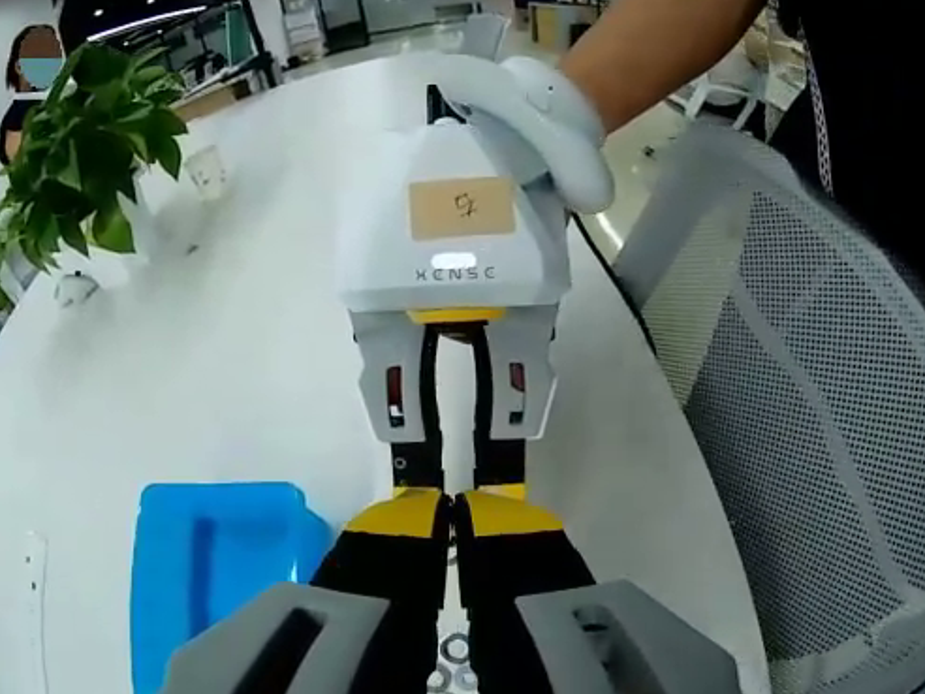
how long is the thing, the tan label
(Unit: mm)
roughly 25 mm
